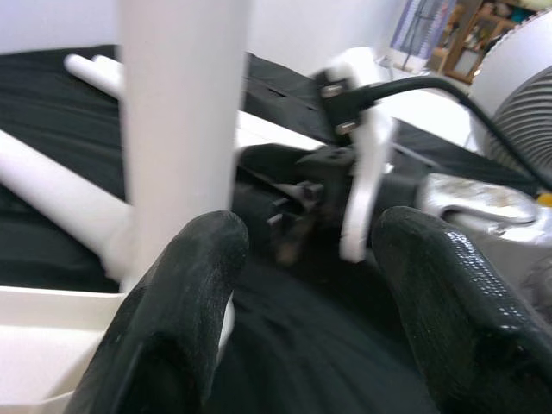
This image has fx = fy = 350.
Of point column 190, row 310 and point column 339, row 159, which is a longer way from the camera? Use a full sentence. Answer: Between point column 190, row 310 and point column 339, row 159, the object deeper in the scene is point column 339, row 159.
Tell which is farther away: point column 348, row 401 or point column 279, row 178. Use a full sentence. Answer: Comparing how far point column 348, row 401 and point column 279, row 178 are from the camera, the farther is point column 279, row 178.
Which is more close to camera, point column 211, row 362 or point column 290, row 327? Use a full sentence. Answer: Comparing how far point column 211, row 362 and point column 290, row 327 are from the camera, the nearer is point column 211, row 362.
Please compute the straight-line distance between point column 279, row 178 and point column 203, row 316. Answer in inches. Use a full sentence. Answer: The distance of point column 279, row 178 from point column 203, row 316 is about 7.4 inches.
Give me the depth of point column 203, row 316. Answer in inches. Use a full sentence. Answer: From the viewpoint of this photo, point column 203, row 316 is 2.5 inches away.
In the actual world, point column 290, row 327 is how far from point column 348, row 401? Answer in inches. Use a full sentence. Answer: The vector from point column 290, row 327 to point column 348, row 401 has a length of 2.1 inches.
